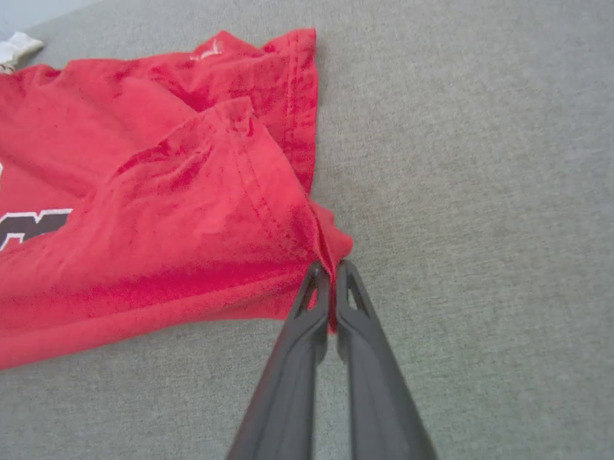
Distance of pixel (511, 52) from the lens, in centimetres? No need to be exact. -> 17 cm.
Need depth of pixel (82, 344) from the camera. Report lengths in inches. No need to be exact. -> 6 in.
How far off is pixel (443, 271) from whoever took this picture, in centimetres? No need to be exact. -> 14 cm.
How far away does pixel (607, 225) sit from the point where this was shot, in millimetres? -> 133 mm.
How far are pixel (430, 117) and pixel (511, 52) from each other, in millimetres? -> 68 mm.
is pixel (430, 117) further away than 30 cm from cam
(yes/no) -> No.
